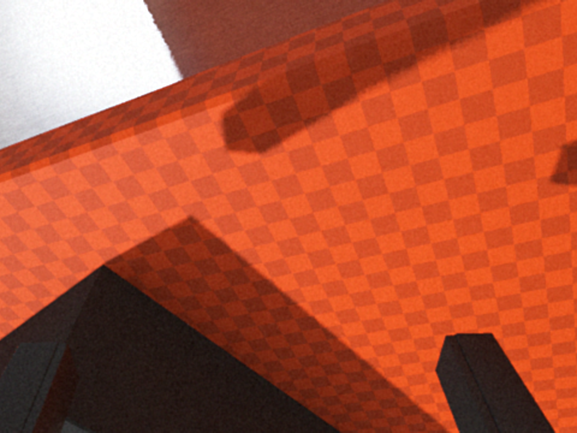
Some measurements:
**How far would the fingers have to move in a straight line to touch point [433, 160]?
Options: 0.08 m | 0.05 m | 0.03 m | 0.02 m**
0.08 m

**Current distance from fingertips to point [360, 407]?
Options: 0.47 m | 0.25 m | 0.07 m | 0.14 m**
0.14 m

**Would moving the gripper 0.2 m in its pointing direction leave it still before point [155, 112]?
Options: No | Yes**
No

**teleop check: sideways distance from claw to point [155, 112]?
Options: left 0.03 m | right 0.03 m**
left 0.03 m

